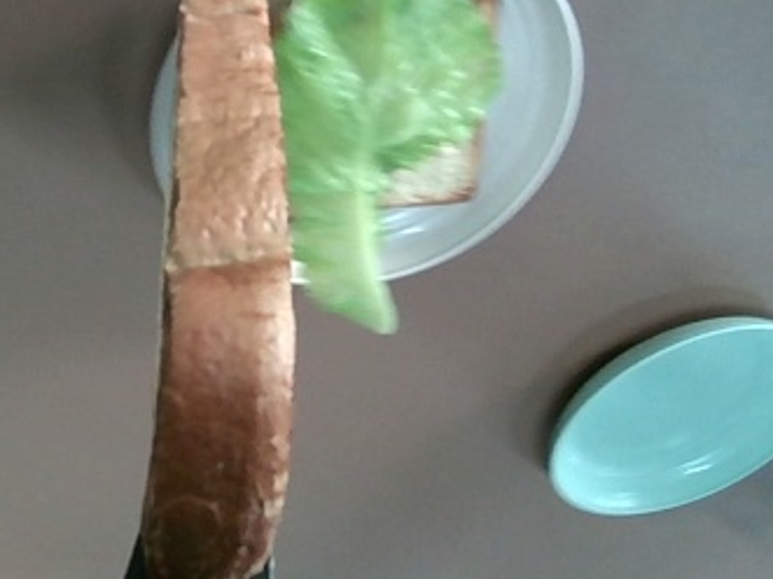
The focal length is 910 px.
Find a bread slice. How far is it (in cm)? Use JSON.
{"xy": [220, 447], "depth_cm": 11.8}
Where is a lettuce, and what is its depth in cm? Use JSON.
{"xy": [386, 54], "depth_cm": 37.8}
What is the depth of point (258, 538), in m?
0.121
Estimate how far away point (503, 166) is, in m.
0.461
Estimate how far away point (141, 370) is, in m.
0.525
